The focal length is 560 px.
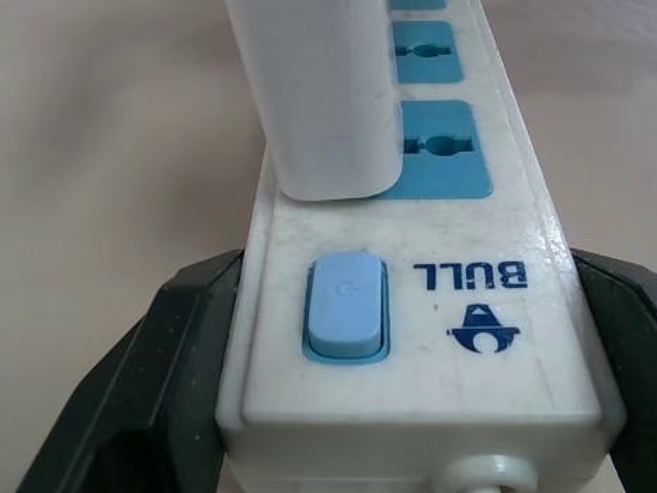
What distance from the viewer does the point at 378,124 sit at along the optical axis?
0.302 feet

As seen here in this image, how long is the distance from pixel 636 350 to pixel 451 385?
2.5 cm

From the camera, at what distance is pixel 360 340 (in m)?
0.079

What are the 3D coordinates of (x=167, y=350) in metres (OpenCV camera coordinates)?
(-0.020, 0.013, 0.070)

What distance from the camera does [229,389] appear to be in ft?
0.261

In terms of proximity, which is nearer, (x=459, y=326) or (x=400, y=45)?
(x=459, y=326)

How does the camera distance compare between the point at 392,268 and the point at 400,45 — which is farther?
the point at 400,45

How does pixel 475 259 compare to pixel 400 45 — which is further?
pixel 400 45

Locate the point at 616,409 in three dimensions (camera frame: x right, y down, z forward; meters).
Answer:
(0.038, 0.022, 0.073)

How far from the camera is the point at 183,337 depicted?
0.235 feet

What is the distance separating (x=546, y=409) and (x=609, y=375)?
0.011 metres

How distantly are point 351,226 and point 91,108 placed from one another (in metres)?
0.121

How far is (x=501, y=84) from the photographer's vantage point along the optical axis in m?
0.128

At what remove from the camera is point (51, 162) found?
6.33 inches

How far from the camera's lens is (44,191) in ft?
0.497

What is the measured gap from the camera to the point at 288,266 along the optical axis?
0.306ft

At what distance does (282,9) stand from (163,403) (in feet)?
0.177

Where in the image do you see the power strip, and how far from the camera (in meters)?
(461, 297), 0.087 meters
